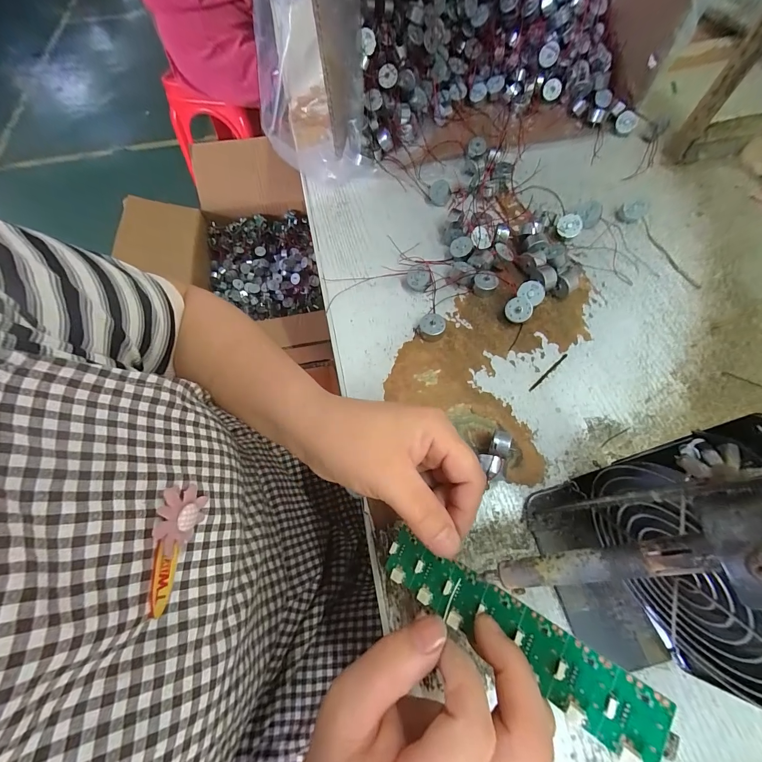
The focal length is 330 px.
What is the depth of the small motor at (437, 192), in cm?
38.7
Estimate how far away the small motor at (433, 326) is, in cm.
31.2
